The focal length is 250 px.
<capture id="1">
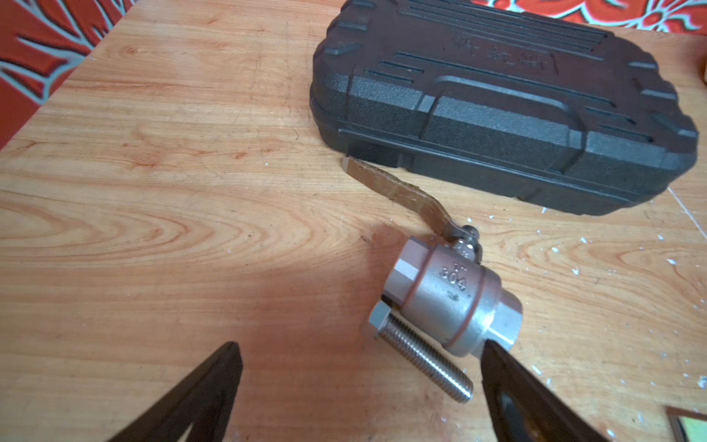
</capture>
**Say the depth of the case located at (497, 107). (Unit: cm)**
about 14.8 cm

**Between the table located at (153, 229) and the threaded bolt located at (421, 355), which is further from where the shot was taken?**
the table

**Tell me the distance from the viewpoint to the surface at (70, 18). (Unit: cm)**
about 27.8 cm

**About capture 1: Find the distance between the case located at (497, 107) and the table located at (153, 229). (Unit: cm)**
about 23.5 cm

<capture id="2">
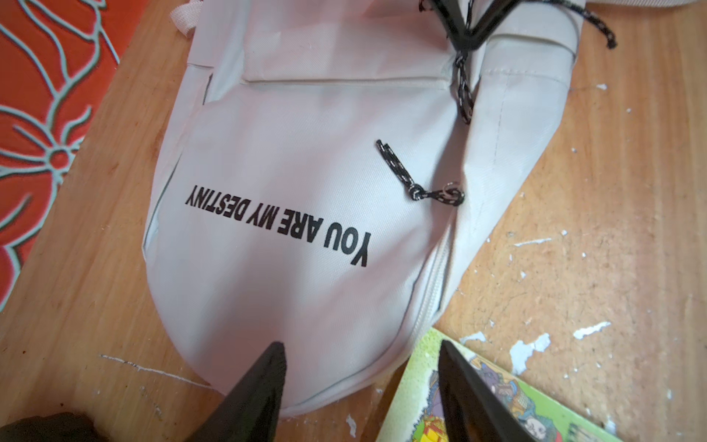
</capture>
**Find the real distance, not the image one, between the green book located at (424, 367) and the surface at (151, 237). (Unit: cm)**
about 24.8 cm

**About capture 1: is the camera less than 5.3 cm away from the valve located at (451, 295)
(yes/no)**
no

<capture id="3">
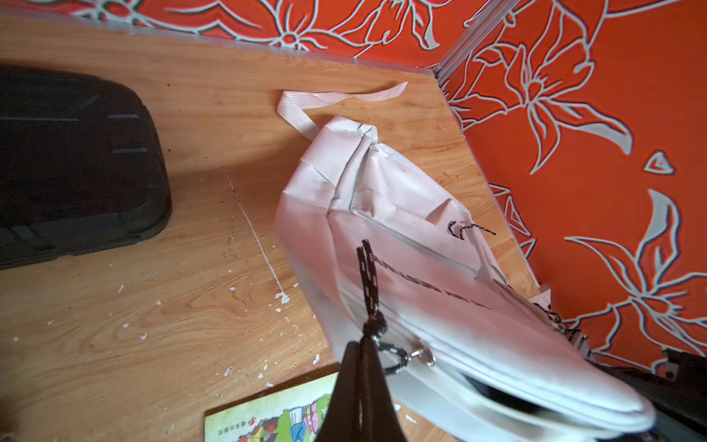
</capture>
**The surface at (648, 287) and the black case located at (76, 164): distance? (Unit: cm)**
about 87.4 cm

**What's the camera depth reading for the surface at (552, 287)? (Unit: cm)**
about 63.0 cm

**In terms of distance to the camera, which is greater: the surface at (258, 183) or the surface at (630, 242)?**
the surface at (630, 242)

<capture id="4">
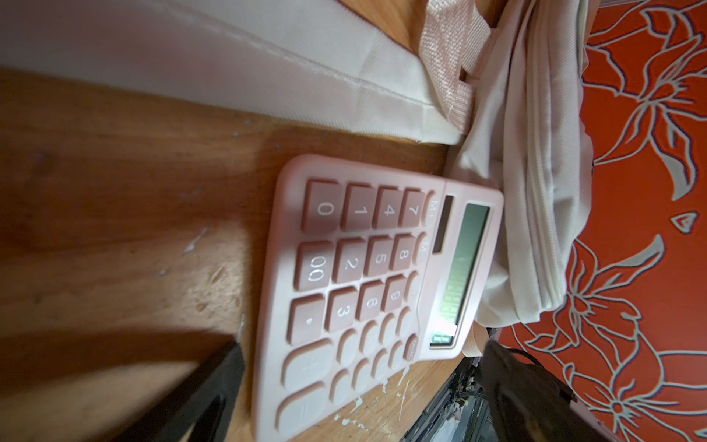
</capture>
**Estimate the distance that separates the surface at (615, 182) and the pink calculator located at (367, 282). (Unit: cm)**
about 77.4 cm

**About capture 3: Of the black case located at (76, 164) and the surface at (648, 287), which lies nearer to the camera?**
the black case located at (76, 164)

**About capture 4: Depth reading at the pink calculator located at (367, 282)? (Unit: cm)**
about 11.2 cm

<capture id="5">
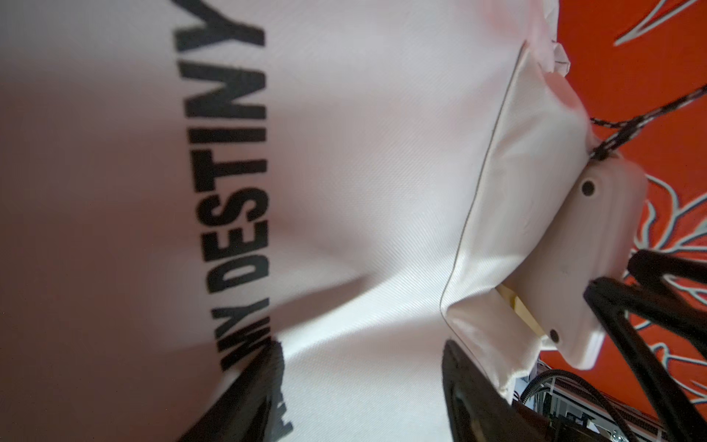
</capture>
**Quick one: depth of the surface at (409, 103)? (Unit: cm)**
about 8.9 cm

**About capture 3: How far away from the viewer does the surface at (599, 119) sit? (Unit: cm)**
about 50.1 cm

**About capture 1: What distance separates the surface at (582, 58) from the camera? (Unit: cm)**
about 18.0 cm

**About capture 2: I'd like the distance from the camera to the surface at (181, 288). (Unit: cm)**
about 18.6 cm

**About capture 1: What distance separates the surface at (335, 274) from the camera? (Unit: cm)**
about 16.4 cm

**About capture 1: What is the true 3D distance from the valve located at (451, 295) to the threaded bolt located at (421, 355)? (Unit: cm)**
about 3.7 cm

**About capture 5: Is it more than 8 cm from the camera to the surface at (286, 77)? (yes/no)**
no

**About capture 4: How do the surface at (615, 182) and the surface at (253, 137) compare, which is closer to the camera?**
the surface at (253, 137)

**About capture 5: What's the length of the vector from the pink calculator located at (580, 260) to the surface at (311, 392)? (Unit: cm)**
about 17.2 cm

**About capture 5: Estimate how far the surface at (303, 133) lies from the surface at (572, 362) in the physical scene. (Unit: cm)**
about 20.4 cm

